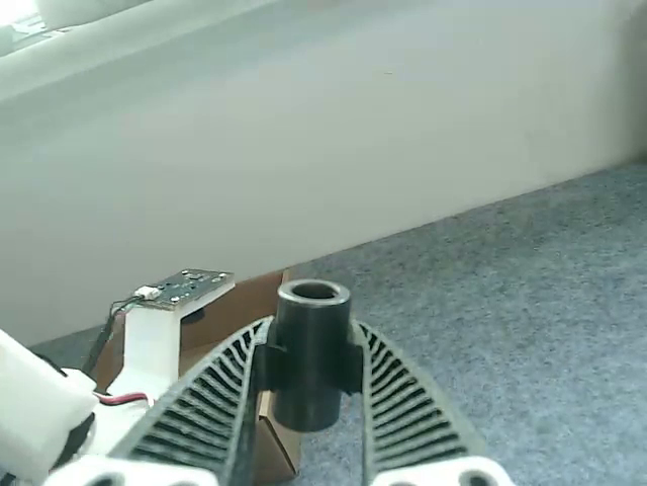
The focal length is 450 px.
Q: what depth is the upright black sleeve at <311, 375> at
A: Roughly 11.2 cm.
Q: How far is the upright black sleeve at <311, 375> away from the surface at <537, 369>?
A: Roughly 20.6 cm.
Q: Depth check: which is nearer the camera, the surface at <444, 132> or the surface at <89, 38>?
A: The surface at <89, 38>.
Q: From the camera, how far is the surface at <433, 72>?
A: Roughly 40.6 cm.
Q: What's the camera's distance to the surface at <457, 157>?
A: Roughly 44.1 cm.
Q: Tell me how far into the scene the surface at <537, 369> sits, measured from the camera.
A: Roughly 27.0 cm.
